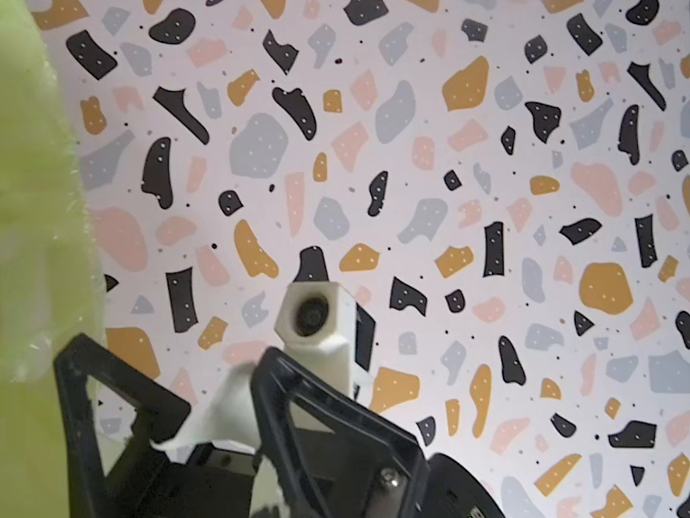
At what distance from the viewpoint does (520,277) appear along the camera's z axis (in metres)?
0.618

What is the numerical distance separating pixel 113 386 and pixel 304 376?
97 millimetres

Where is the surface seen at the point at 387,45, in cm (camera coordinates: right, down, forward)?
(3.9, -19.6, 55.9)

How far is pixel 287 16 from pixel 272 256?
8.34 inches

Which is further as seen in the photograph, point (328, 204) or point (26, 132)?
point (328, 204)

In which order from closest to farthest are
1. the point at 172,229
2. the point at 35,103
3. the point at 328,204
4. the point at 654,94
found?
the point at 35,103
the point at 172,229
the point at 328,204
the point at 654,94

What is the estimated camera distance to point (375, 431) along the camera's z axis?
8.04 inches

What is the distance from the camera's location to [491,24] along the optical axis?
0.591 meters

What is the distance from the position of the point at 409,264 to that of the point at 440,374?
106mm

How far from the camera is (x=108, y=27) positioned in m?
0.480

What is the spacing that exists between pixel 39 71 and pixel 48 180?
0.240 feet

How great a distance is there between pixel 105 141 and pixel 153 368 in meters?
0.193

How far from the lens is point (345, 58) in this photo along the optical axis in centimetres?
54.7

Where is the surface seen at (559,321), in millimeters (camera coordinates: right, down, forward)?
(220, 59, 634)

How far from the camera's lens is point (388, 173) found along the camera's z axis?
1.865 feet

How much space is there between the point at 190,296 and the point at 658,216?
513 millimetres

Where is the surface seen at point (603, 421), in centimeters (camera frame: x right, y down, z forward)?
(26.6, 15.6, 65.0)

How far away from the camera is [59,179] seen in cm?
33.3

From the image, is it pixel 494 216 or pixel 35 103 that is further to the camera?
pixel 494 216

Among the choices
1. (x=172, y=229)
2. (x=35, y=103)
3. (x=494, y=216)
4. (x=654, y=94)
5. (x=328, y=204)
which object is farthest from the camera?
(x=654, y=94)

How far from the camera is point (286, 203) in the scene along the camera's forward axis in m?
0.538

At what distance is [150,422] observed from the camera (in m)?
0.253

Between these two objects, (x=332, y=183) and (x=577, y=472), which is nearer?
(x=332, y=183)
